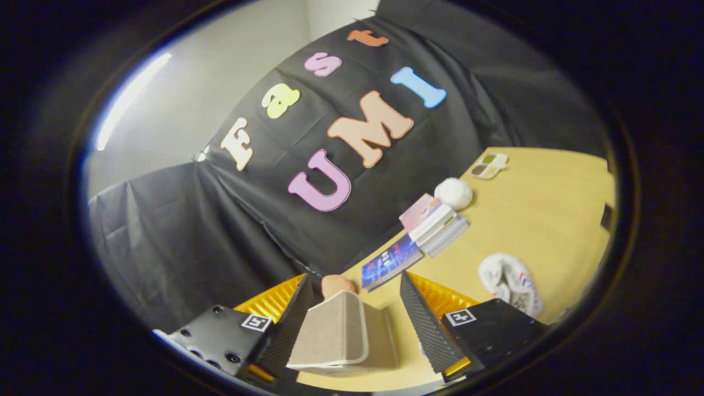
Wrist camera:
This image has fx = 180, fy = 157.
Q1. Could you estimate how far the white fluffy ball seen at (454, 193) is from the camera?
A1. 22.1 inches

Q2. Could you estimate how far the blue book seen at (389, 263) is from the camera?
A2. 25.0 inches

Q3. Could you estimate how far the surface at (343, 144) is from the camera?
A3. 34.4 inches

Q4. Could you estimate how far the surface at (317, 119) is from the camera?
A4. 33.3 inches

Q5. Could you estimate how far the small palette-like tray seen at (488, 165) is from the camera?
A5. 25.0 inches

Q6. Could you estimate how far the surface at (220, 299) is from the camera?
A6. 21.8 inches

